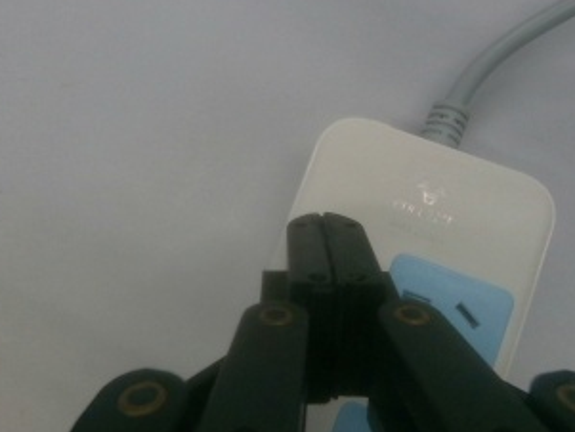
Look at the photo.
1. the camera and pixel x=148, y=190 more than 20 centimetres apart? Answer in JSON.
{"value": false}
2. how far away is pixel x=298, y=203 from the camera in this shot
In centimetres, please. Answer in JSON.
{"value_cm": 12.0}
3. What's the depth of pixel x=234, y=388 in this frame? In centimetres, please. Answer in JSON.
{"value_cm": 5.5}
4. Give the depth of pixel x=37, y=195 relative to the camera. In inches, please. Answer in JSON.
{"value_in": 6.0}
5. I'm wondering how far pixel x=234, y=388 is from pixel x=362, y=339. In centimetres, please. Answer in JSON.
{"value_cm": 3.1}
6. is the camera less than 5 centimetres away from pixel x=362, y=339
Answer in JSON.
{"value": false}
